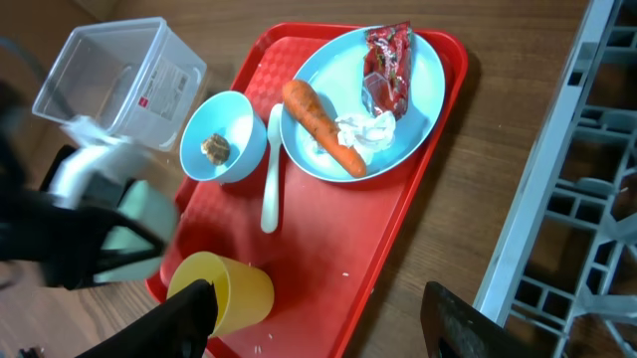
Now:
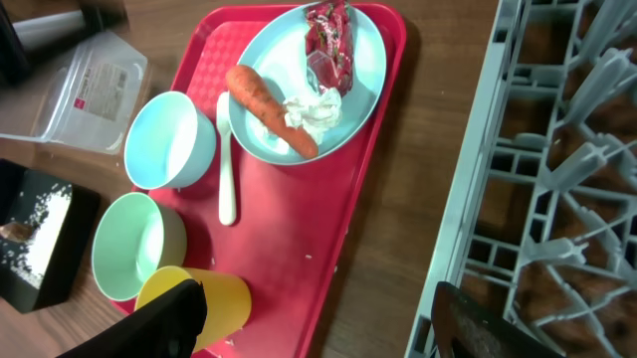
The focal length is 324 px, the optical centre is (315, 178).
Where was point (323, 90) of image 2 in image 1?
[378, 113]
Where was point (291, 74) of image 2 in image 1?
[346, 92]
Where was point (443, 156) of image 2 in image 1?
[495, 190]
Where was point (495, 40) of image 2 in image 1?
[570, 82]
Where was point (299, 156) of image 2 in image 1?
[347, 174]
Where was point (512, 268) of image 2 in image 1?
[563, 317]
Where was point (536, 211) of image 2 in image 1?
[596, 260]
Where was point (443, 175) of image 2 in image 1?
[494, 210]
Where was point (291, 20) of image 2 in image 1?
[351, 40]
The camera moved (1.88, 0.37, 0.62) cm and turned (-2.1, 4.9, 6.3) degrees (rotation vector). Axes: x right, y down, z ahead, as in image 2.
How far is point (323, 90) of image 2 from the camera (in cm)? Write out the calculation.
In image 1: (378, 113)
Lens distortion: small
With the camera's turn undone = (378, 113) rotated by (2.1, -4.9, -6.3) degrees = (342, 96)
Shift in x = 342 - 323 = 19 px
Pixels from centre = 342 - 315 = 27 px
Depth = (focal length * move right - pixels from centre * move ahead) / shift = (324 * 1.88 - 27 * 0.62) / 19 = (609.12 - 16.74) / 19 = 592.38 / 19 = 31.2 cm
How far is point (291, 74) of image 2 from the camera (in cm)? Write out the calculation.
In image 1: (346, 92)
Lens distortion: small
With the camera's turn undone = (346, 92) rotated by (2.1, -4.9, -6.3) degrees = (308, 78)
Shift in x = 308 - 291 = 17 px
Pixels from centre = 308 - 315 = -7 px
Depth = (focal length * move right - pixels from centre * move ahead) / shift = (324 * 1.88 - (-7) * 0.62) / 17 = (609.12 - (-4.34)) / 17 = 613.46 / 17 = 36.1 cm
